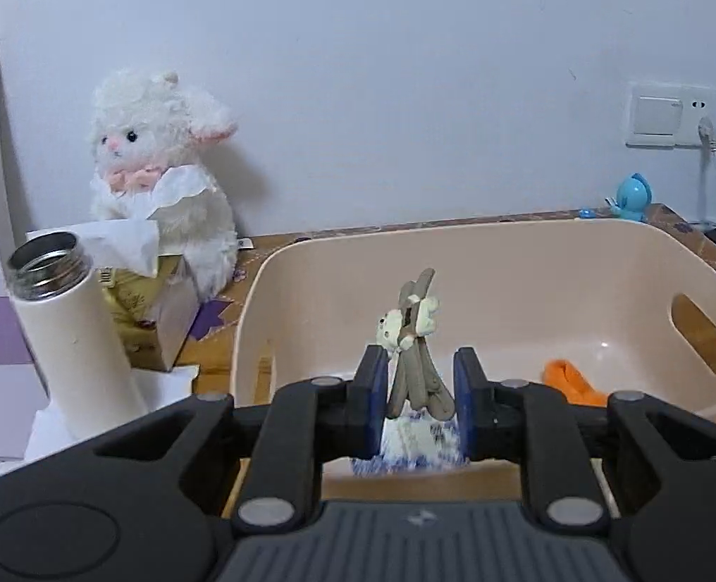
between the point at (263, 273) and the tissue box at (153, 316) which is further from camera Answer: The tissue box at (153, 316), by depth.
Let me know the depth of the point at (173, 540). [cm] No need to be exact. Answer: That's 6 cm.
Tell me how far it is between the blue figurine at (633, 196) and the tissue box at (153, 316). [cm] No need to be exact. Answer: I'd say 54 cm.
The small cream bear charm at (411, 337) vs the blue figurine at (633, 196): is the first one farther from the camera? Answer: no
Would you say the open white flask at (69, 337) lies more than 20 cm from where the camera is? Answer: yes
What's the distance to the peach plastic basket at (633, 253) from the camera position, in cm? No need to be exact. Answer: I'd estimate 37 cm.
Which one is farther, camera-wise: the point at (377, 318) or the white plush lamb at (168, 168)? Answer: Probably the white plush lamb at (168, 168).
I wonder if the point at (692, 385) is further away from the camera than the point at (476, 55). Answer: no
